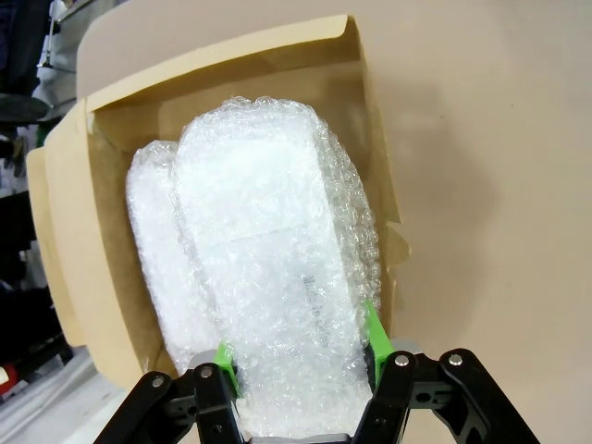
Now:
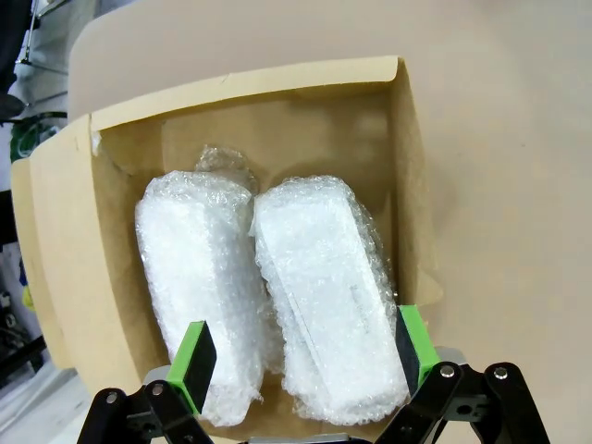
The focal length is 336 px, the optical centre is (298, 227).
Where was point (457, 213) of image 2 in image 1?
[445, 176]
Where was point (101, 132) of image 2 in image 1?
[95, 112]
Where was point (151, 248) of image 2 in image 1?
[138, 214]
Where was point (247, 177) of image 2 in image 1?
hidden
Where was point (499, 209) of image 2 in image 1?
[491, 171]
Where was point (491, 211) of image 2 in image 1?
[482, 174]
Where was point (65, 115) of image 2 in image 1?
hidden
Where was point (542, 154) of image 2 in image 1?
[534, 112]
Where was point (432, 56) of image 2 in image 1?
[408, 21]
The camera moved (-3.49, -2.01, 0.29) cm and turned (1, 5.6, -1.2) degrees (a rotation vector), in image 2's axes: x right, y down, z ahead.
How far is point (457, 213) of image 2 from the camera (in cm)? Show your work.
Match in image 1: (445, 176)
Lens distortion: too large to triangulate
Depth ≈ 23.2 cm
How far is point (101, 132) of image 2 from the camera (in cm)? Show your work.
Match in image 1: (95, 112)
Lens distortion: too large to triangulate
Depth ≈ 17.4 cm
